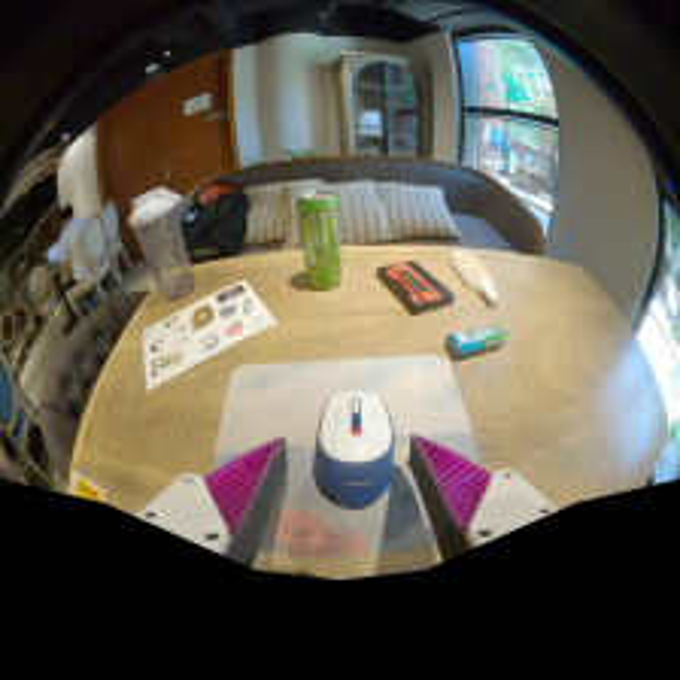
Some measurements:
Question: Camera distance of the spot at pixel (262,353) in mm? A rough figure will do.
Answer: 331

Question: How far does the spot at pixel (241,183) lie from the point of view of this shot in mm? A rough figure will do.
Answer: 1259

Question: what depth is the spot at pixel (280,289) at
In mm, please. A rough figure will do.
Answer: 432

Question: Out of the spot at pixel (286,514) and the spot at pixel (341,180), which is closer in?
Answer: spot at pixel (286,514)

